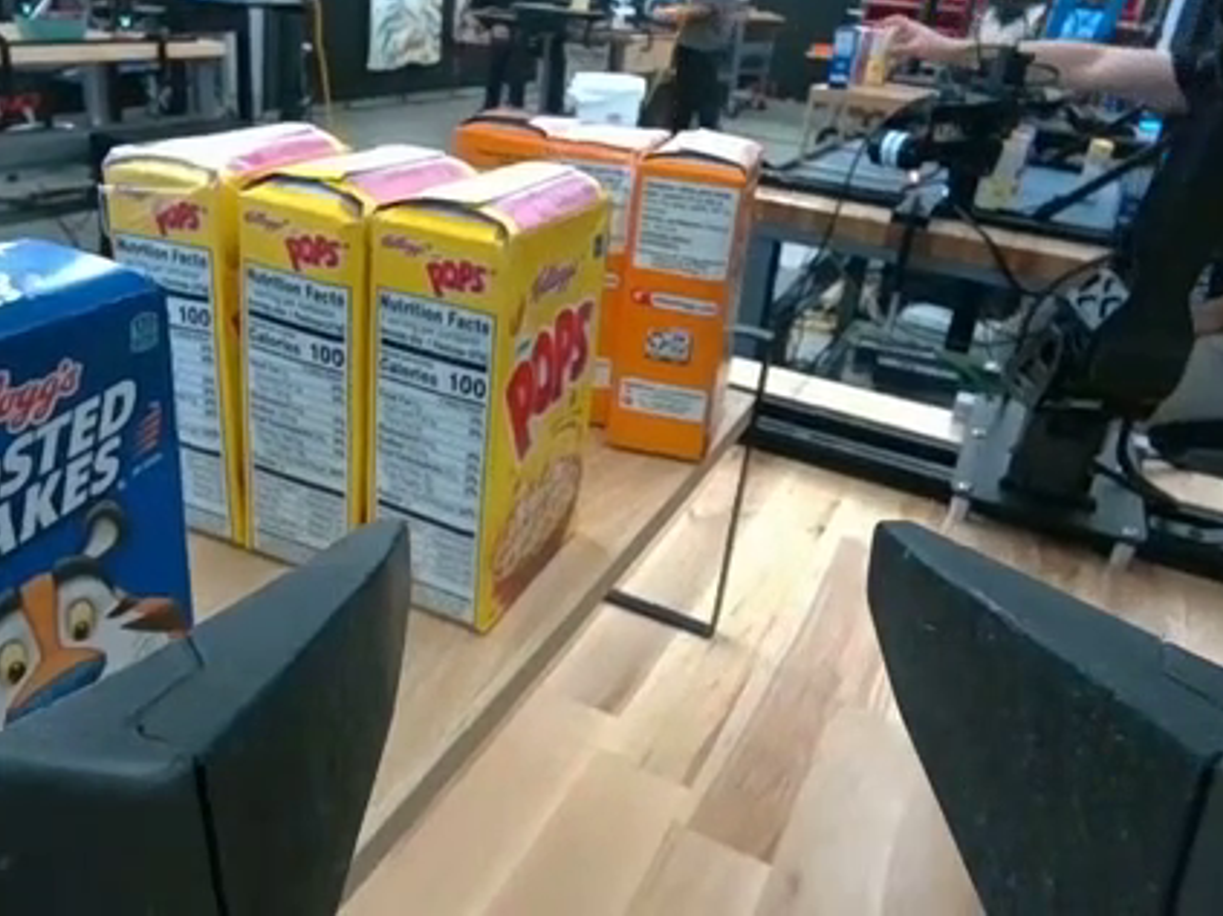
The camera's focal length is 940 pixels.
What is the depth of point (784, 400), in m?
0.806
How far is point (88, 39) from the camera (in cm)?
329.9
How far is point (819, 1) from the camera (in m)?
5.006
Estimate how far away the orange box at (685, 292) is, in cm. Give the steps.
Real span ≈ 4.3 cm
Endpoints: (625, 283), (734, 301)
Span in pixels = sqrt((734 - 625)^2 + (301 - 283)^2) = 110 px
Depth = focal length * real span / span in pixels = 940 * 4.3 / 110 = 36.7 cm
